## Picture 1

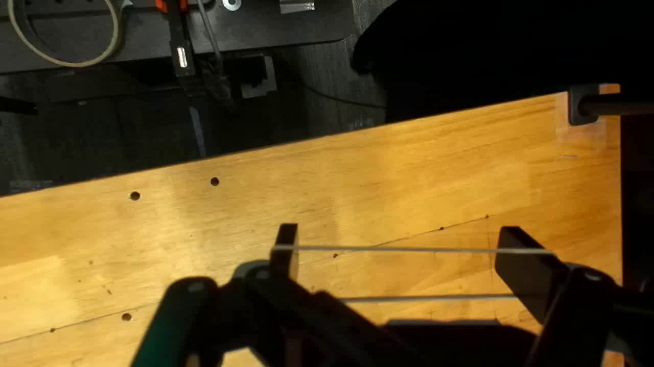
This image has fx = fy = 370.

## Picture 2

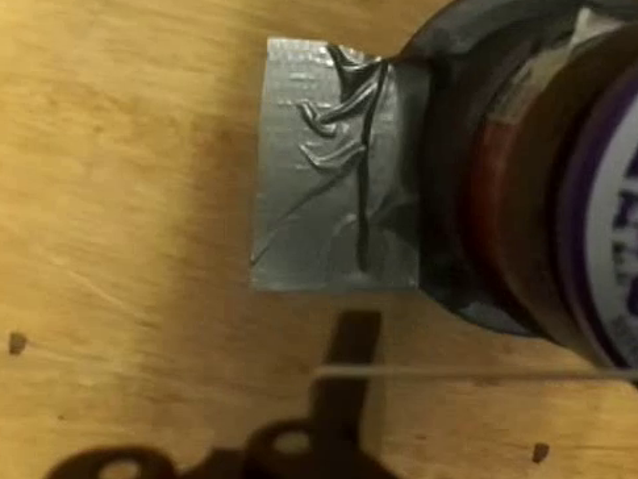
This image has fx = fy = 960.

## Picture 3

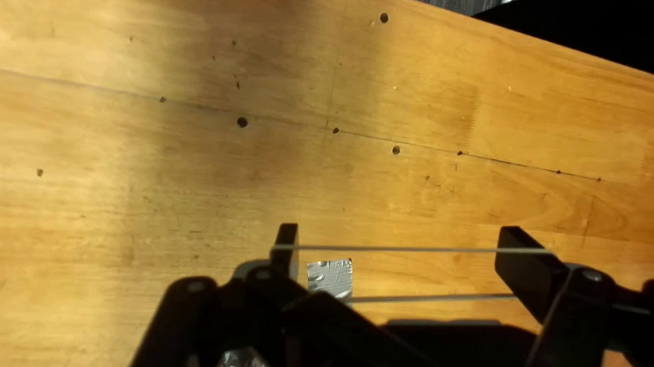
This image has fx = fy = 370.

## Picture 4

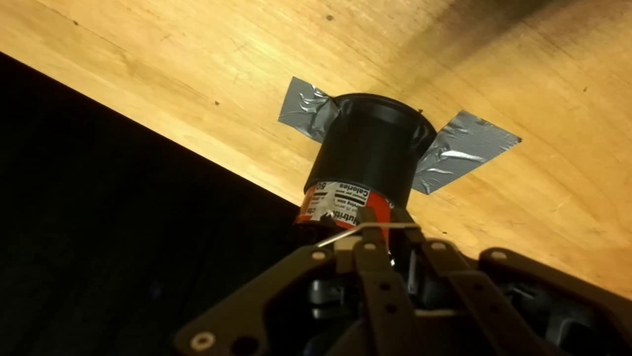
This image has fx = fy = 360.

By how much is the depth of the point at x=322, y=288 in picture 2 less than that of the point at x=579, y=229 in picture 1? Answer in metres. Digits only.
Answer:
0.270
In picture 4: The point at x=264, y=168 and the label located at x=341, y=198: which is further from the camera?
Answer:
point at x=264, y=168
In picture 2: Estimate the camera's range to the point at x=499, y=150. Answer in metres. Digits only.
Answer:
0.179
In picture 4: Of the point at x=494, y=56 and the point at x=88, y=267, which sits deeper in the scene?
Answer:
point at x=88, y=267
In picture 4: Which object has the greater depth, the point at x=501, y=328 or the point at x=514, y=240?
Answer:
point at x=514, y=240
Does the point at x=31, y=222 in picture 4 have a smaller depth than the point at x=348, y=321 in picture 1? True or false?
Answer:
false
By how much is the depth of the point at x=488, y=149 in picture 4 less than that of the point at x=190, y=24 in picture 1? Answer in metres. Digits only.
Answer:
0.112
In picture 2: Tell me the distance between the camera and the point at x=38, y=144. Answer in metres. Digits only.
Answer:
0.267
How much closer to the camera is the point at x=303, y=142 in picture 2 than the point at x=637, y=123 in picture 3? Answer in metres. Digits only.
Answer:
0.212
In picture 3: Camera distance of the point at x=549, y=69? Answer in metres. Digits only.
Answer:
0.431
